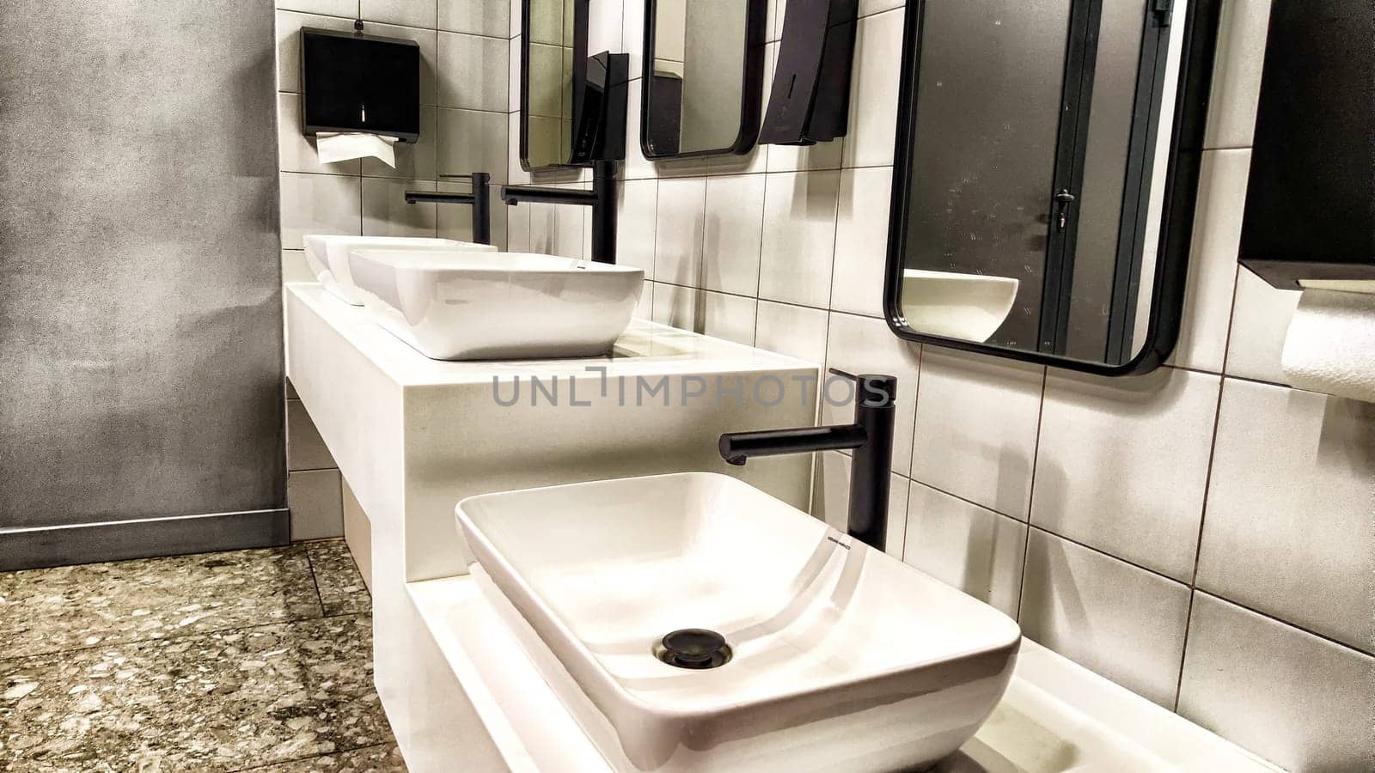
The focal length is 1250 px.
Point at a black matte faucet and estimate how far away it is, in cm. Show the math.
Position in the image: (836, 439)
Opposite edges: (722, 435), (891, 466)
Apparent span = √((891 − 722)² + (466 − 435)²) = 172 px
Physical span ≈ 16.5 cm
Depth = focal length × physical span ÷ apparent span = 1250 × 16.5 ÷ 172 = 119.9 cm
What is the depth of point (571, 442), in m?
1.376
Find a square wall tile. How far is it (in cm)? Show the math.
Position in the image: (1214, 260)
Opposite edges: (1198, 368), (1228, 150)
Apparent span = √((1228 − 1198)² + (368 − 150)²) = 220 px
Physical span ≈ 18.0 cm
Depth = focal length × physical span ÷ apparent span = 1250 × 18.0 ÷ 220 = 102.3 cm
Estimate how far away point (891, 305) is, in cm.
136.3
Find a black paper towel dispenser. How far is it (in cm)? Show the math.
Position in the image: (361, 84)
Opposite edges: (302, 65), (419, 103)
Apparent span = √((419 − 302)² + (103 − 65)²) = 123 px
Physical span ≈ 24.7 cm
Depth = focal length × physical span ÷ apparent span = 1250 × 24.7 ÷ 123 = 251.0 cm
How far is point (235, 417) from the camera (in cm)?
259.9
